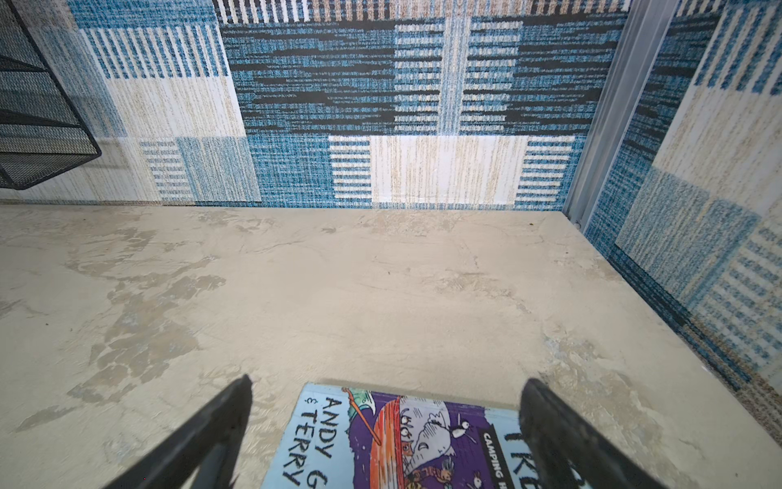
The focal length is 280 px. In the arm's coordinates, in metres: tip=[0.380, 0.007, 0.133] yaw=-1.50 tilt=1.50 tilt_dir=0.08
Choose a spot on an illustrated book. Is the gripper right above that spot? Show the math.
Illustrated book: pixel (394, 441)
Where the gripper would land: below the picture
Offset right in the picture ~ 0.004 m
Offset up in the picture ~ 0.033 m
Picture right, in the arm's axes = (cos(yaw), sin(yaw)) = (cos(-1.50), sin(-1.50)) = (0.071, -0.997)
Picture up, in the arm's axes = (-sin(yaw), cos(yaw)) = (0.997, 0.071)
Move = offset right * picture right + offset up * picture up = 0.004 * (0.071, -0.997) + 0.033 * (0.997, 0.071) = (0.033, -0.002) m
Goal = tip + move = (0.380, 0.007) + (0.033, -0.002) = (0.413, 0.005) m
Distance to move = sqrt(0.033**2 + (-0.002)**2) = 0.033 m
Lined up (within 0.02 m)? 0.033 >= 0.02, so no
